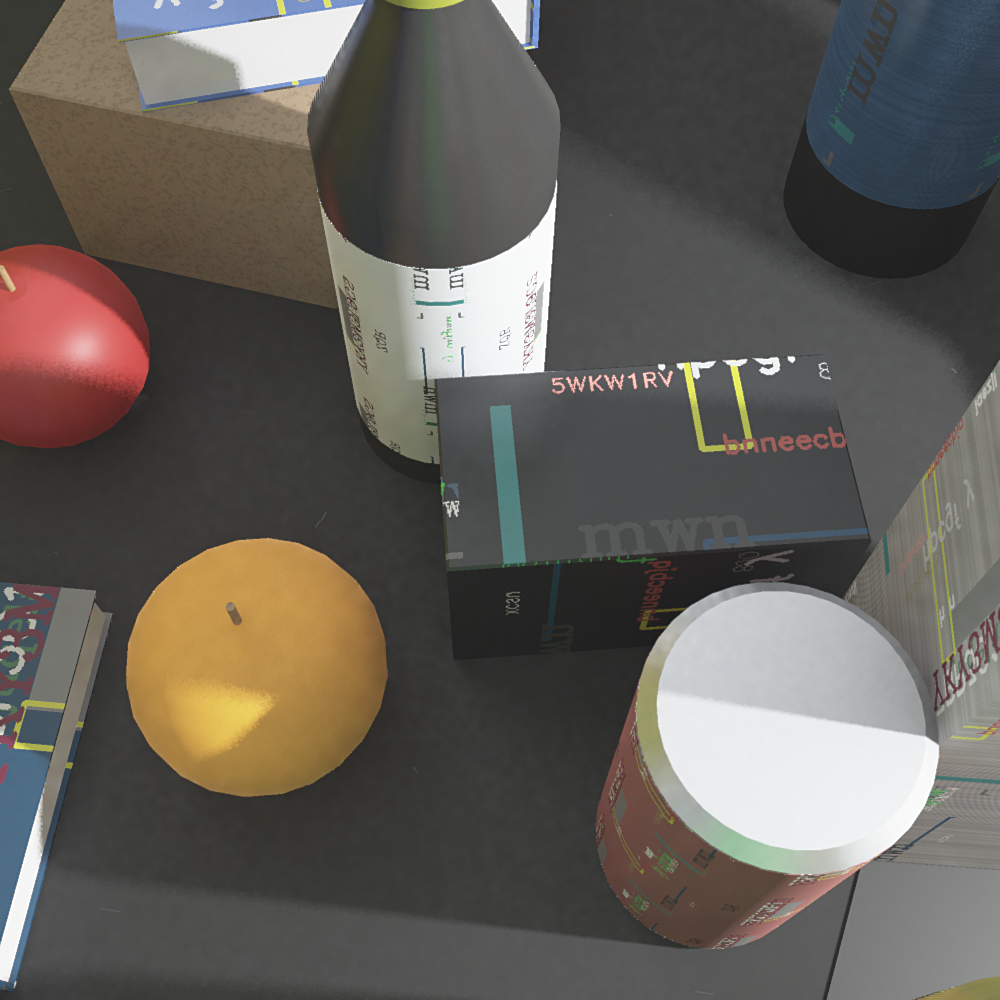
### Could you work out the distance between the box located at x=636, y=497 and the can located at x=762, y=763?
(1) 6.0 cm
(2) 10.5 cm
(2)

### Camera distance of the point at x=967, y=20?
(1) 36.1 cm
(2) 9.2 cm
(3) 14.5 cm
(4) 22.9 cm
(1)

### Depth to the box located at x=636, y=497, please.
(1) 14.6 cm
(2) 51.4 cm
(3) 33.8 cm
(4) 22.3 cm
(3)

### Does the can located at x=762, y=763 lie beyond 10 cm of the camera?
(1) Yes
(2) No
(1)

